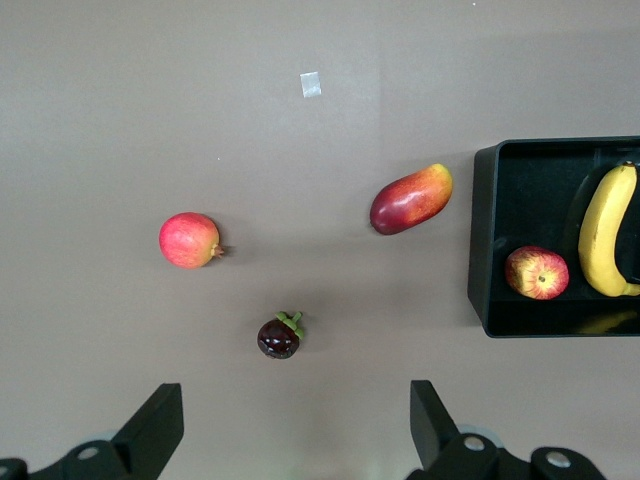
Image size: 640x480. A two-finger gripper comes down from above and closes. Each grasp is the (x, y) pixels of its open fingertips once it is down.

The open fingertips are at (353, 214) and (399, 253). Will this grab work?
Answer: No

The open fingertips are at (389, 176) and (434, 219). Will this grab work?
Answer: Yes

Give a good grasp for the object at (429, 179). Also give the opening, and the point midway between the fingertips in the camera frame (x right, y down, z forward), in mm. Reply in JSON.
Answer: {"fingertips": [[396, 171], [422, 227]], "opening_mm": 84, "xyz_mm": [116, -60, 518]}

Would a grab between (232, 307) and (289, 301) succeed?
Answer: No

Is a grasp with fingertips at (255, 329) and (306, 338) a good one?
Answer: Yes

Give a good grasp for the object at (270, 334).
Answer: [[254, 325], [307, 342]]

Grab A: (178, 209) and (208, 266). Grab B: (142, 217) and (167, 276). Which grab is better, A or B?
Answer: A

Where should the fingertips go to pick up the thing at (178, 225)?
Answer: [[172, 211], [209, 267]]

